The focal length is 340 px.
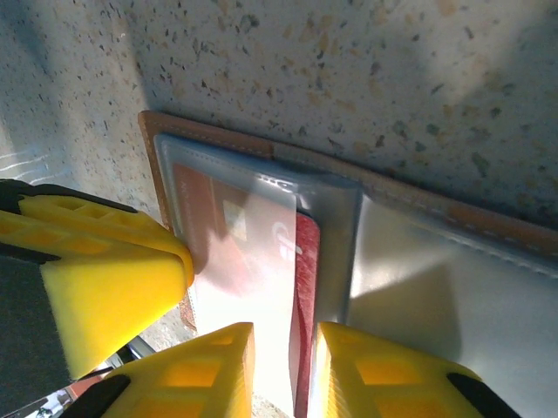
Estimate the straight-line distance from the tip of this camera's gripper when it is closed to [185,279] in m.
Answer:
0.041

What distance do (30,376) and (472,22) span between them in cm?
12.7

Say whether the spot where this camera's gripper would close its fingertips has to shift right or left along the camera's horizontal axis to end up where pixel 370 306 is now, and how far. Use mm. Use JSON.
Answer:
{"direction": "right", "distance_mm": 19}

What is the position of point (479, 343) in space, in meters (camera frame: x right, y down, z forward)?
(0.037, 0.025, 0.063)

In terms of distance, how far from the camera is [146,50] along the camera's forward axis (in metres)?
0.105

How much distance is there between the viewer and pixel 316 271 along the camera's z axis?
8.1cm

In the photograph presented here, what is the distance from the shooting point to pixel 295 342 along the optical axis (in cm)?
10.0

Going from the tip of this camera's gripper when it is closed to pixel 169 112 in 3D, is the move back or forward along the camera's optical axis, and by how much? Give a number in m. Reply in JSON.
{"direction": "forward", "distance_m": 0.019}

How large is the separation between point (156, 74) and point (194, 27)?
0.026m

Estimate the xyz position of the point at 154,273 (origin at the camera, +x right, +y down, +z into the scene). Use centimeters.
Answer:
(-3.8, 1.9, 10.4)

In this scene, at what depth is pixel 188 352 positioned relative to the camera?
0.237ft

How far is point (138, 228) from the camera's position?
0.124m

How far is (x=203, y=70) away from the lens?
9.2cm

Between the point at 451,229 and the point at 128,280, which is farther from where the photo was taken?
the point at 128,280

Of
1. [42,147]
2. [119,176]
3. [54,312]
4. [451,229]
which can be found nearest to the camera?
[451,229]

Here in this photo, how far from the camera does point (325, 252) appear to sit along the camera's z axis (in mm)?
78

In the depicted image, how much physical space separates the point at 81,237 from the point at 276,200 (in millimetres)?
63

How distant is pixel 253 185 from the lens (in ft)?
0.271

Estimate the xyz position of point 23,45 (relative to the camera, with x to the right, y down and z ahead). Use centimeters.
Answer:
(-13.0, -8.4, 17.0)

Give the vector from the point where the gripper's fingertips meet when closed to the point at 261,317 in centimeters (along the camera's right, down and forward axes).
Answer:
(-0.7, -0.2, 1.4)

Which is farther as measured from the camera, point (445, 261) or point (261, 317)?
point (261, 317)

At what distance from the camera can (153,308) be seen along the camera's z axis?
0.106m

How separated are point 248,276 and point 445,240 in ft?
0.191

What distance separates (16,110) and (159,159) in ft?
0.640

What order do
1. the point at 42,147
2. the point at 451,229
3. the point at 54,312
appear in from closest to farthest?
the point at 451,229 → the point at 54,312 → the point at 42,147

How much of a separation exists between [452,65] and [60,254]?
3.90 inches

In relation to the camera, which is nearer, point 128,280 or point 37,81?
point 128,280
